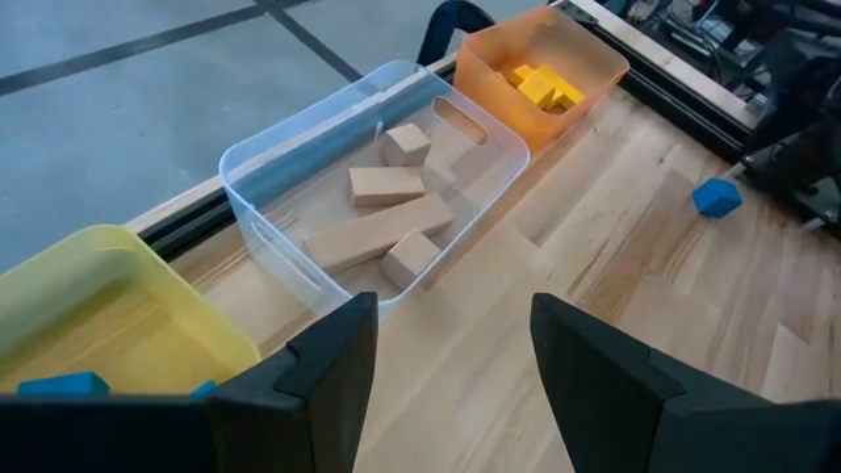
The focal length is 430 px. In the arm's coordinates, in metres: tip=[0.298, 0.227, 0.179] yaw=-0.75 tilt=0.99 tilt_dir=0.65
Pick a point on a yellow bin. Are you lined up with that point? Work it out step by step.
Yellow bin: pixel (118, 315)
Where the gripper would land if lowered straight down: (365, 445)
Error right in the picture ≈ -0.160 m
Error up in the picture ≈ 0.064 m
Picture right, in the arm's axes = (cos(yaw), sin(yaw)) = (cos(-0.75), sin(-0.75)) = (0.732, -0.682)
Picture up, in the arm's axes = (-sin(yaw), cos(yaw)) = (0.682, 0.732)
Move = error right · picture right + error up · picture up = -0.160 · (0.732, -0.682) + 0.064 · (0.682, 0.732) = (-0.073, 0.156) m
Goal = tip + move = (0.298, 0.227) + (-0.073, 0.156) = (0.225, 0.383) m
Length of the move = √((-0.073)² + 0.156²) = 0.172 m
Lined up (within 0.02 m)? 0.172 ≥ 0.02, so no
